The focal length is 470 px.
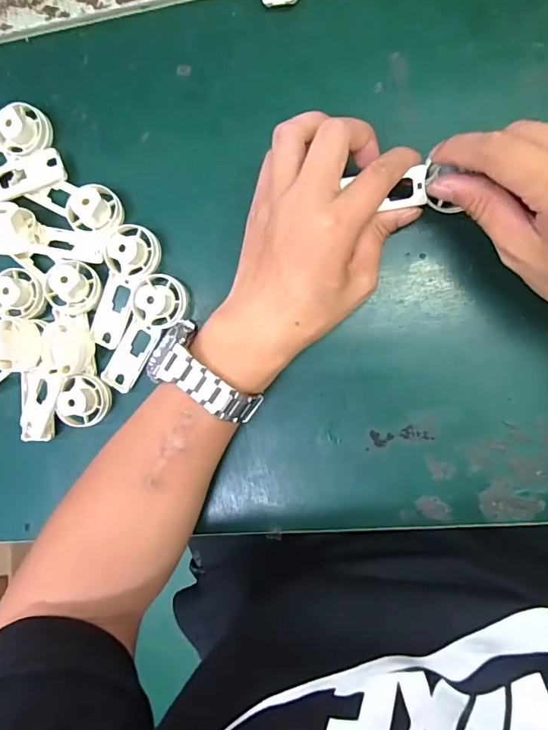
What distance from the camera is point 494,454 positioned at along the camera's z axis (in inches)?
13.06

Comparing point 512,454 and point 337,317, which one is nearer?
point 337,317

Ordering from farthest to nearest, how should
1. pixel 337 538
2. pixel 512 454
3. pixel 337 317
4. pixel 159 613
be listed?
pixel 159 613
pixel 337 538
pixel 512 454
pixel 337 317

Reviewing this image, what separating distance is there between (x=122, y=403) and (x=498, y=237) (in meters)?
0.280

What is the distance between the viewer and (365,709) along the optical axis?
0.251 m

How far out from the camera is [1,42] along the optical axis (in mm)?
358

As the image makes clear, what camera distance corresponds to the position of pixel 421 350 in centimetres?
33.5

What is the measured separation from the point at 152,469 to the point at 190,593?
12.25 inches

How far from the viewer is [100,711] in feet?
0.821

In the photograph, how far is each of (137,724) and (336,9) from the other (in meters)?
0.454

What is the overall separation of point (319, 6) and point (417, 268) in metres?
0.197

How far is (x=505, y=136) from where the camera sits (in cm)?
23.7

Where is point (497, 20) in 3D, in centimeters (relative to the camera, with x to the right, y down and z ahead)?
(14.8, -22.9, 30.7)

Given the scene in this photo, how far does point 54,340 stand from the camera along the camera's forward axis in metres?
0.342

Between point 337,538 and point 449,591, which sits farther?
point 337,538

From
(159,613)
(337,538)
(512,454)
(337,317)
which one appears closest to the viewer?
(337,317)

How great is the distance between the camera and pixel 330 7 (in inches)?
12.57

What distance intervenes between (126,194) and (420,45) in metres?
0.233

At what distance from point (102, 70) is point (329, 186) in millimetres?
219

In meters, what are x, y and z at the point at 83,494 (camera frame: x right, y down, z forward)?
(-0.128, 0.086, 0.315)

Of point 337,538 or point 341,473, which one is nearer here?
point 341,473

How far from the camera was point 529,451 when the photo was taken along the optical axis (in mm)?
329

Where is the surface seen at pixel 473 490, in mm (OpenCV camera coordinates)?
(137, 86, 334)
